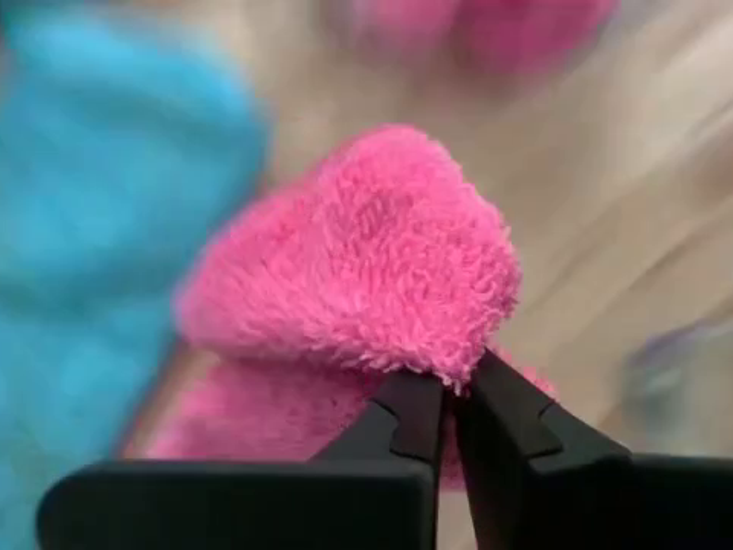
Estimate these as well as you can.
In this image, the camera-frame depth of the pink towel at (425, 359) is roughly 8.8 centimetres.
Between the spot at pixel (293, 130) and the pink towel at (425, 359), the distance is 19.4 centimetres.
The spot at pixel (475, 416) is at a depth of 7.9 centimetres.
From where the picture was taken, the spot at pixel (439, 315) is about 9.5 centimetres away.
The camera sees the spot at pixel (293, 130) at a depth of 25.4 centimetres.
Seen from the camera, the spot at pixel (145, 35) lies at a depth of 22.8 centimetres.
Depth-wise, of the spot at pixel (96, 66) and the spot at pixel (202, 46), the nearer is the spot at pixel (96, 66).
